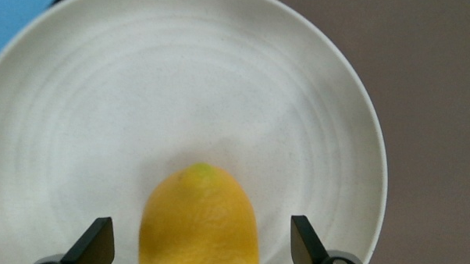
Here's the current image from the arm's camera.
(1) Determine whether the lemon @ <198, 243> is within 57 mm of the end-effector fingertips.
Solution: Yes
